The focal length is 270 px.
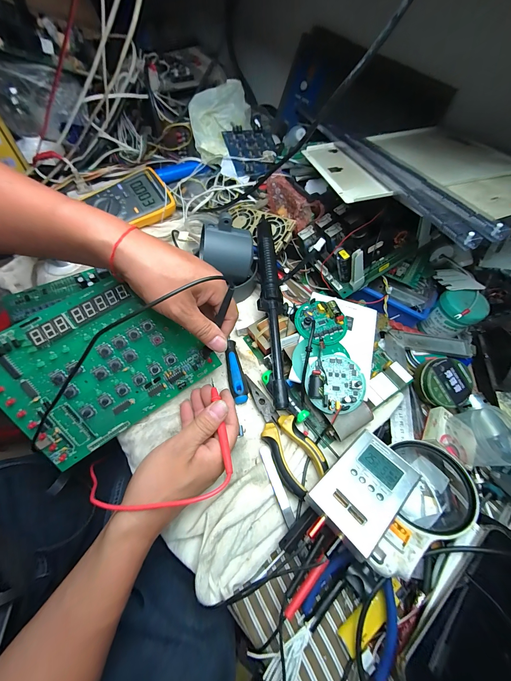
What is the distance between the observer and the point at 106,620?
0.209m

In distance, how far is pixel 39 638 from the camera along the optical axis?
212 mm

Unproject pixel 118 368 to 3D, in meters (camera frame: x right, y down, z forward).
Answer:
(-0.160, 0.033, 0.312)

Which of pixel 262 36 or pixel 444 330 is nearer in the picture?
pixel 444 330

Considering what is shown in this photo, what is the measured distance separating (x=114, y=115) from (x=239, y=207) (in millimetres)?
332

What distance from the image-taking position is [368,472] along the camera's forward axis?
27.5cm

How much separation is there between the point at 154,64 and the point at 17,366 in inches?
24.82

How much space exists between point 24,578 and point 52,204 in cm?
43.8

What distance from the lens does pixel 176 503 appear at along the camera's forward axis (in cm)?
22.4

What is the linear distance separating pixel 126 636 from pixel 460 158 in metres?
0.657

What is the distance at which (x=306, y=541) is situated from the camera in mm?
244

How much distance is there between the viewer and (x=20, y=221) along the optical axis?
0.214 meters

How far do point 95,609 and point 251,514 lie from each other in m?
0.144

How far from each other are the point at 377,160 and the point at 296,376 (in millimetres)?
295

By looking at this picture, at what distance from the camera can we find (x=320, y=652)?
0.828 feet

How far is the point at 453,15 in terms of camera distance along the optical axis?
36.5 centimetres

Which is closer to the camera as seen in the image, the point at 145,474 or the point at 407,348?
the point at 145,474

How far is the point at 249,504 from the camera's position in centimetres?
28.0

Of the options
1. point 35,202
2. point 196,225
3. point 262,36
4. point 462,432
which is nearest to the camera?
point 35,202

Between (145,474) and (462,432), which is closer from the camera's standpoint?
(145,474)

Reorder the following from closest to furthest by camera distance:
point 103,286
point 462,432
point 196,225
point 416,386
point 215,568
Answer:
point 215,568, point 103,286, point 462,432, point 416,386, point 196,225

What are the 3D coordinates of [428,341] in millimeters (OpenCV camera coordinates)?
(261, 1, 403)

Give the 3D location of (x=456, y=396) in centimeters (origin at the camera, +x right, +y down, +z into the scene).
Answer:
(26.7, 7.5, 35.4)
